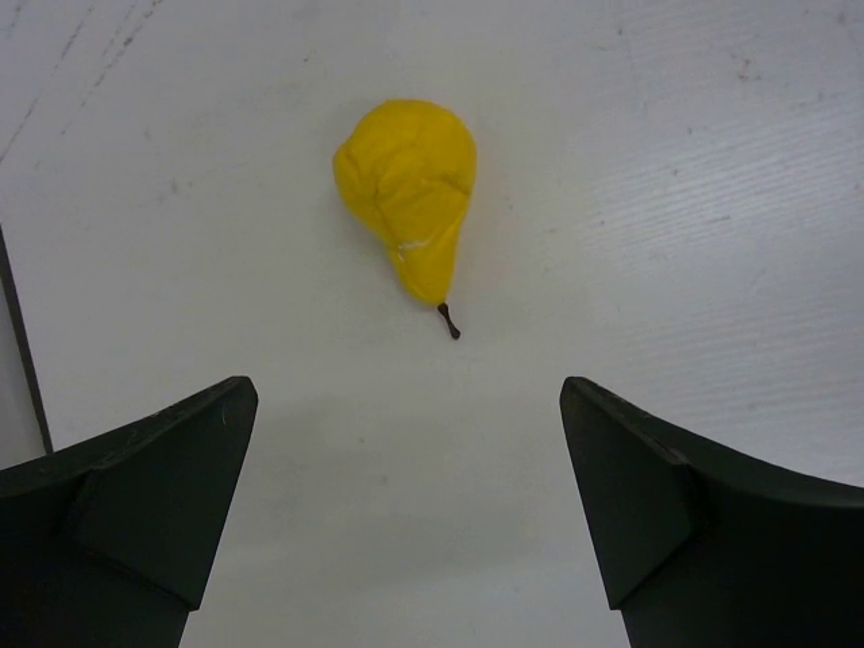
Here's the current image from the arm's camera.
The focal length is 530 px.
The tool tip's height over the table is 126 mm.
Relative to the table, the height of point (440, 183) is 49 mm.
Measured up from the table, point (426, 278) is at 27 mm.
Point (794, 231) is 0 mm above the table.
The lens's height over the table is 270 mm.
